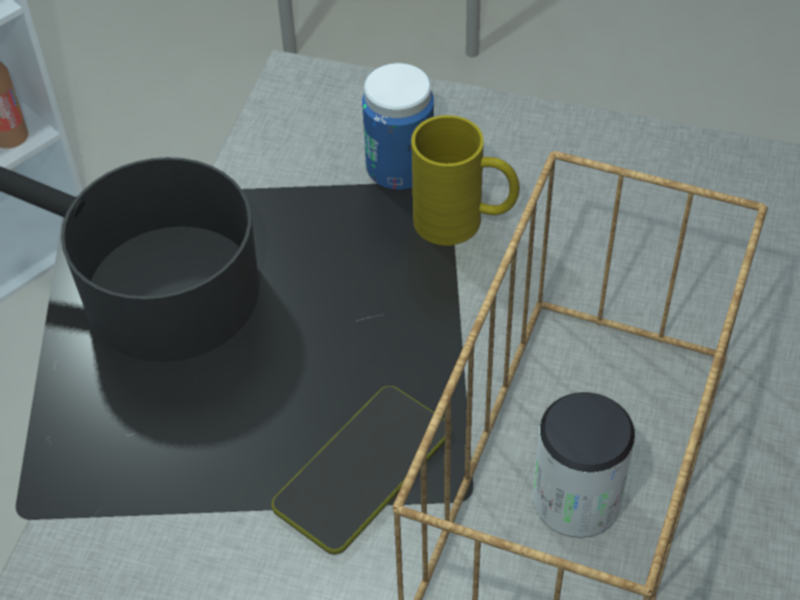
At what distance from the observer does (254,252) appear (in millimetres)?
1253

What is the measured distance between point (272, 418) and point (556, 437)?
0.28 m

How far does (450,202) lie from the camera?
1.28m

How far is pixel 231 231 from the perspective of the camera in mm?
1321

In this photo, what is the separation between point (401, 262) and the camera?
4.317ft

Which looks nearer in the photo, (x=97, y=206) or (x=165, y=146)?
(x=97, y=206)

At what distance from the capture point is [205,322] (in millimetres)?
1220

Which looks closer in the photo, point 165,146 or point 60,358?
point 60,358

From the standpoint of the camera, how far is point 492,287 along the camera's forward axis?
103.2cm

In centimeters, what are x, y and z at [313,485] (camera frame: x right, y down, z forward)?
(-7.3, 15.6, 115.3)

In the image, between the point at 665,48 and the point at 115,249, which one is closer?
the point at 115,249

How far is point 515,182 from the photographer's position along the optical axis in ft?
4.19

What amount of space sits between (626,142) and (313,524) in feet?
1.78

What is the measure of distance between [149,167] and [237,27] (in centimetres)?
170.4

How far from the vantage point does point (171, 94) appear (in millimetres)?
2793

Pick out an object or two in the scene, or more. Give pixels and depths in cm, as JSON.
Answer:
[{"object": "pot", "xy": [156, 253], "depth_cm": 132.5}, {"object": "phone", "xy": [357, 471], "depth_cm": 116.1}]

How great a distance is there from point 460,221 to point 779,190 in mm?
328

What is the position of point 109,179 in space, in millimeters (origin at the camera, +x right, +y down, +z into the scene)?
(-270, -112, 1271)
